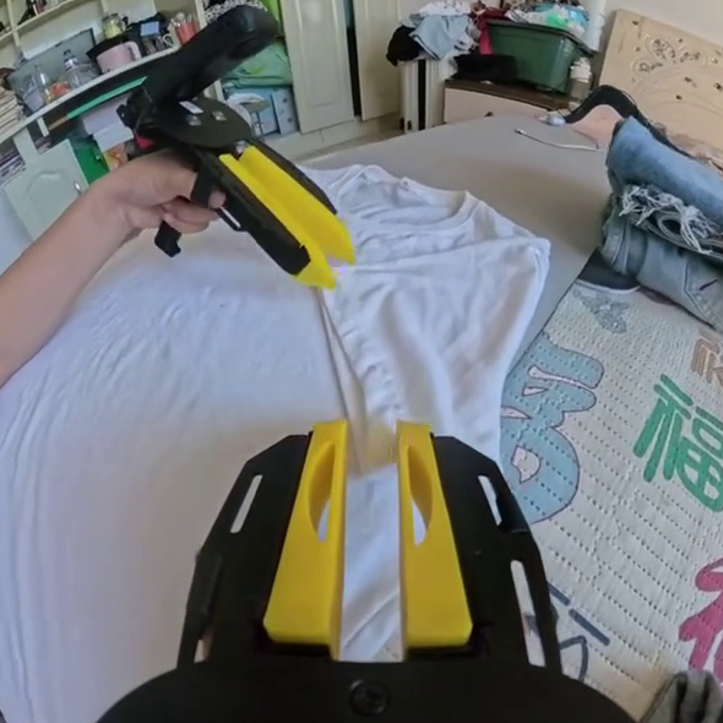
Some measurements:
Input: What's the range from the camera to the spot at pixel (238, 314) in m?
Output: 0.359
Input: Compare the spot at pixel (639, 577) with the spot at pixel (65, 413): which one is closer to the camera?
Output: spot at pixel (639, 577)
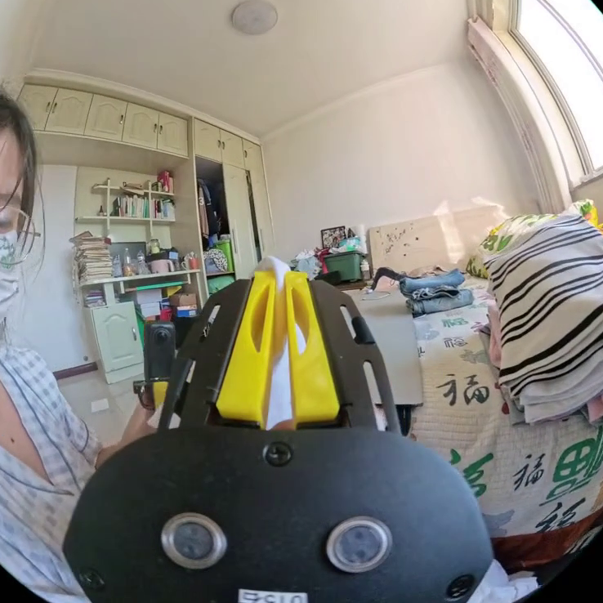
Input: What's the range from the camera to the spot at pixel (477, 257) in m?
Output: 1.803
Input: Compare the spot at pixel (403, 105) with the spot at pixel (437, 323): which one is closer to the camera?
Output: spot at pixel (437, 323)
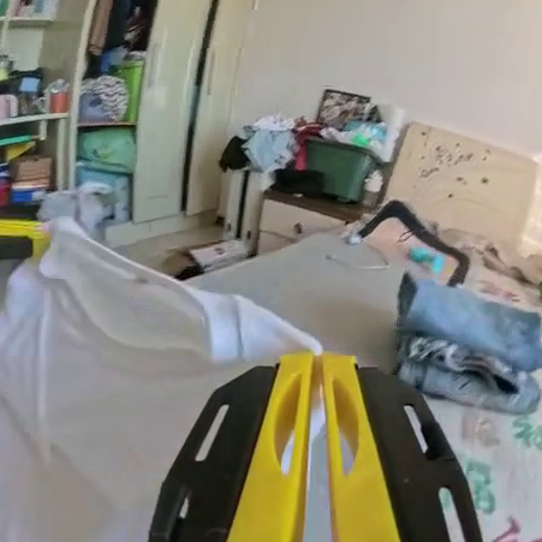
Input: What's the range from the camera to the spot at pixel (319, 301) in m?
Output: 0.970
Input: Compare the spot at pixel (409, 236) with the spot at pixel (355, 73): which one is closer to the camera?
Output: spot at pixel (409, 236)
